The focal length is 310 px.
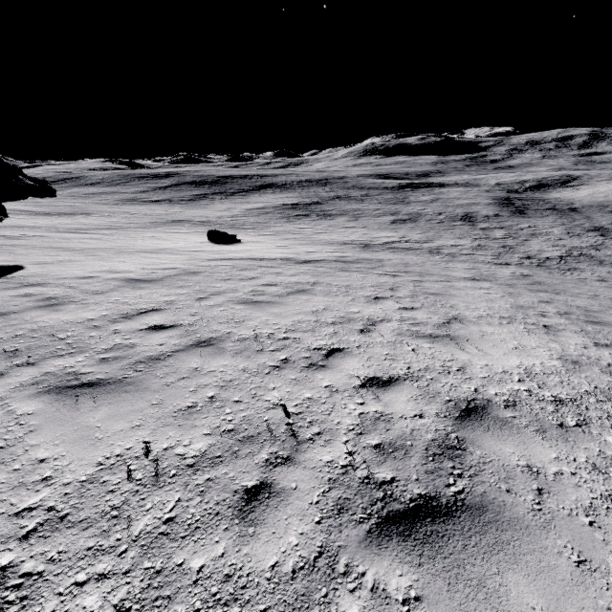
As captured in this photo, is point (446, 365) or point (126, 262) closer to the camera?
point (446, 365)

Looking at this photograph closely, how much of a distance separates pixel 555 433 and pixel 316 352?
3.19 meters

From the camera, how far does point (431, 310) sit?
8070 mm

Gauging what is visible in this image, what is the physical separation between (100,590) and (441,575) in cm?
224

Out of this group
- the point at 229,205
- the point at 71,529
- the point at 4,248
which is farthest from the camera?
the point at 229,205

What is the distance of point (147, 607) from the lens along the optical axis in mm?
1872

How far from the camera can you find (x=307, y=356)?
496 cm

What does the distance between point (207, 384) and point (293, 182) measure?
231ft

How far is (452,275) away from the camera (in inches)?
539

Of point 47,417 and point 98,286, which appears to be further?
point 98,286

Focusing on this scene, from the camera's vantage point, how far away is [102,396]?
3.76 m

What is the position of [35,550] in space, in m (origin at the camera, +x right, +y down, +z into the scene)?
(-1.88, 1.70, 2.13)

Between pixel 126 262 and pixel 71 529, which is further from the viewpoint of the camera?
pixel 126 262

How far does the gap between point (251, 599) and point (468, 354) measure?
4873mm

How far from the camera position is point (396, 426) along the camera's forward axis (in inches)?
138

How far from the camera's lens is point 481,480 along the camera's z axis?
2854 mm

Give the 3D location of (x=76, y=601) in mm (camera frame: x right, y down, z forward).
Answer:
(-1414, 1820, 1882)

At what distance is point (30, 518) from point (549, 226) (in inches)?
1589

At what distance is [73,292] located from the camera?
7.61 meters

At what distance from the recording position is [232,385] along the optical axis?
4.09 m

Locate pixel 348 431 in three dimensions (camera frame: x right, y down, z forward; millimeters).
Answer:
(469, 1386, 3373)

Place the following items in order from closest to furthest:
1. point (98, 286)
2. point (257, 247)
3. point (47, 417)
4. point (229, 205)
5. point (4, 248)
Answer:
point (47, 417) → point (98, 286) → point (4, 248) → point (257, 247) → point (229, 205)

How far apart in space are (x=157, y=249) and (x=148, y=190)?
5405 centimetres
